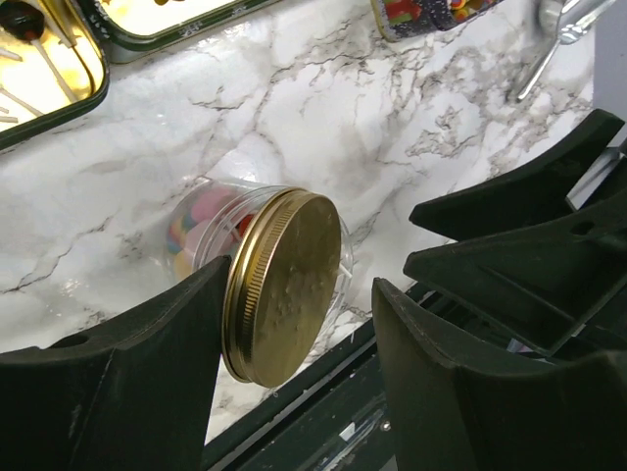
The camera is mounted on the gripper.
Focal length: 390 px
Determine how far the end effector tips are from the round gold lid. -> 12 mm.
